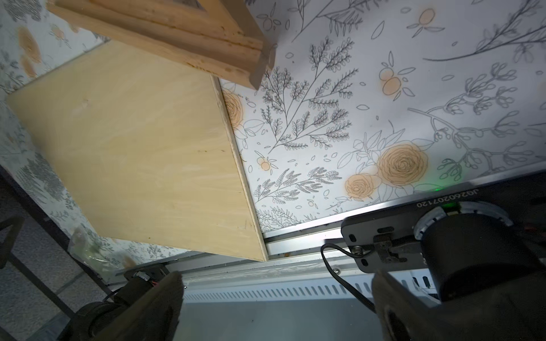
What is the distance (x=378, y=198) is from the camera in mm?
195

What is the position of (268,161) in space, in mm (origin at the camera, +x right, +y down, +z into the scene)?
(-8, -11, 221)

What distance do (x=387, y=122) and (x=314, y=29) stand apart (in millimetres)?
94

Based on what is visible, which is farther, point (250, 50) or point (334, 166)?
point (334, 166)

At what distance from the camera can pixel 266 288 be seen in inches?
12.71

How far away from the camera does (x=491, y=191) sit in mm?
156

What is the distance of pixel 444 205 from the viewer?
0.549 feet

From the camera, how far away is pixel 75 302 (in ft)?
1.87

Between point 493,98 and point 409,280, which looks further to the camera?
point 409,280

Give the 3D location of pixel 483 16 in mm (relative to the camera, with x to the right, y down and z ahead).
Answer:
(132, -93, 122)

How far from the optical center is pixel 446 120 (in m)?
0.15

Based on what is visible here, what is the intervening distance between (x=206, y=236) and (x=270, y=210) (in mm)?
135

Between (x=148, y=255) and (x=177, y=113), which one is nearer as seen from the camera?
(x=177, y=113)

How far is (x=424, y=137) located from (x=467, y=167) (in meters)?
0.04

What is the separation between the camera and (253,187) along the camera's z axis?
0.25 m

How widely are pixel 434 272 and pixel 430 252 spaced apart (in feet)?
0.06

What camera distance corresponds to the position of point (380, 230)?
0.643ft

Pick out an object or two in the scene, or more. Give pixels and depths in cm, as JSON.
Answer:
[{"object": "board", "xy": [132, 148], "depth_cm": 28.8}]
